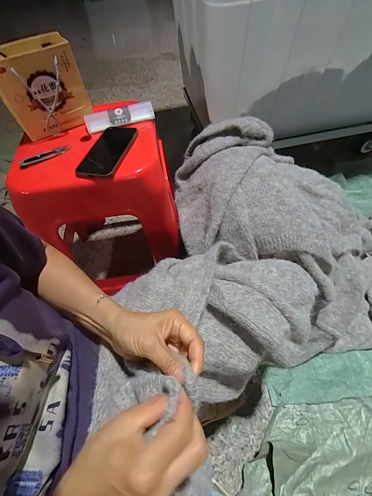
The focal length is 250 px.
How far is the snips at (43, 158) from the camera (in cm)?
51.7
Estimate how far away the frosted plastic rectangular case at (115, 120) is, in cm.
56.5
